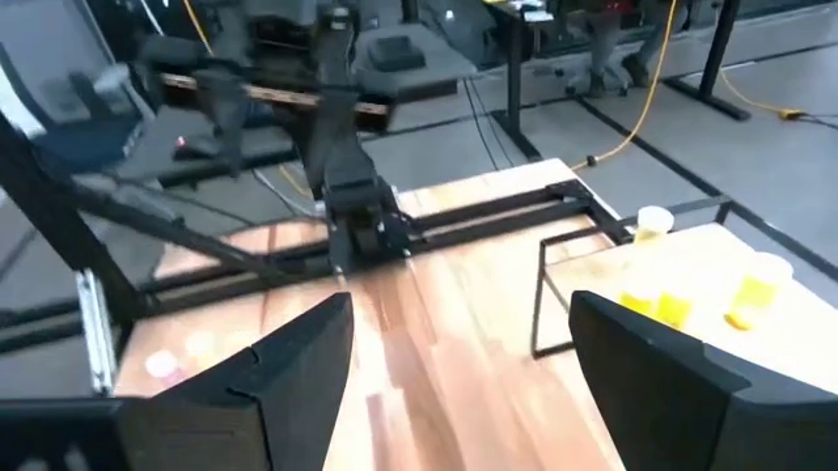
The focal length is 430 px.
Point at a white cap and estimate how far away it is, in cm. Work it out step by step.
Position in the image: (656, 220)
Edges: (638, 219), (673, 219)
Span in pixels = 673 − 638 = 35 px
True span ≈ 2.8 cm
Distance from the camera = focal length × true span ÷ span in pixels = 430 × 2.8 ÷ 35 = 34.4 cm
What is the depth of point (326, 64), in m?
0.340
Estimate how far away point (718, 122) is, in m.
2.646
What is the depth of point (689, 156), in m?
2.381
